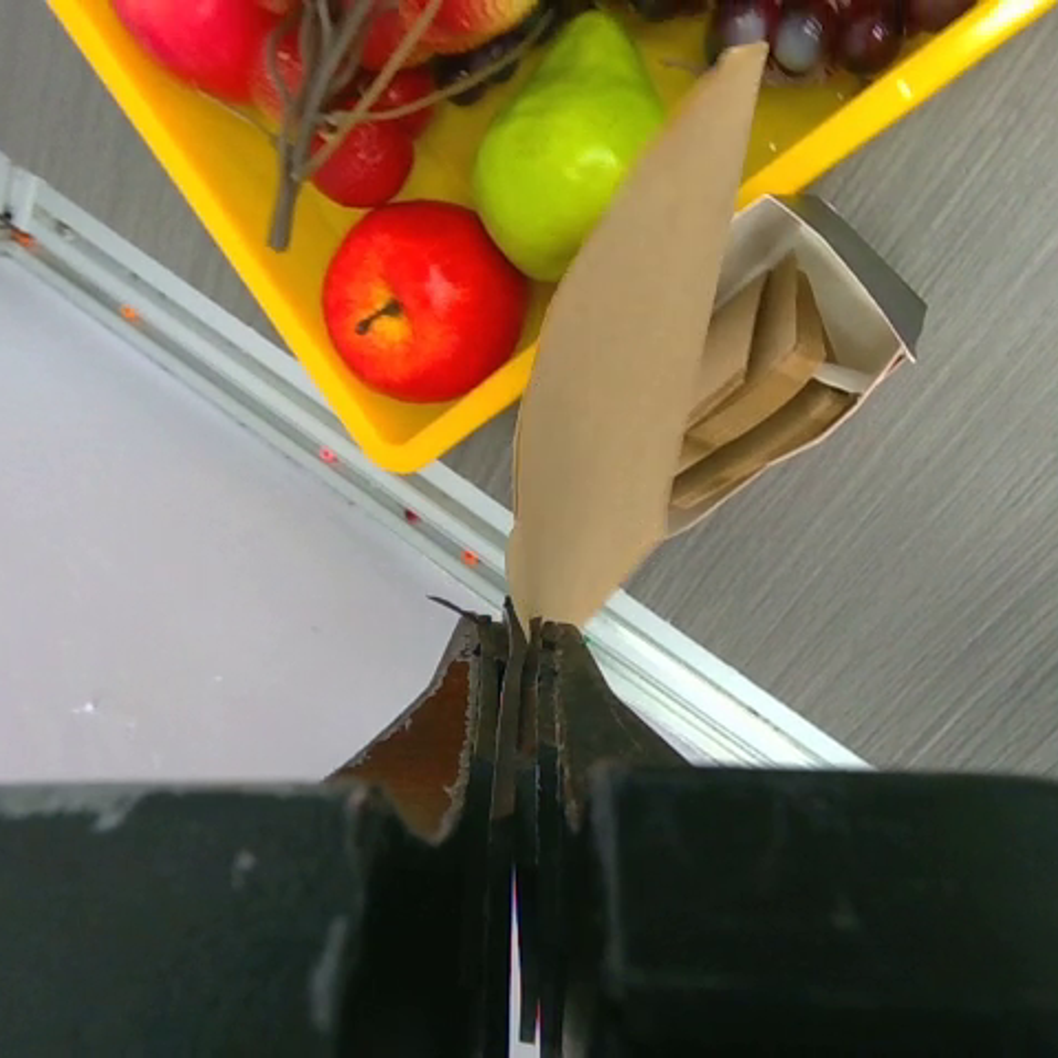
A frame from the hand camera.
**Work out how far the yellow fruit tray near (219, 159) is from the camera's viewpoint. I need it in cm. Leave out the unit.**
34.4

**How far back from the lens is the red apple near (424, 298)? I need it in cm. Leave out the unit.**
31.0

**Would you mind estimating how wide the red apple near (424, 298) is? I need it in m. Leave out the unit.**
0.070

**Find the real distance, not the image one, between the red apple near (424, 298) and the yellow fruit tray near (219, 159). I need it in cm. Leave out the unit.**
11.4

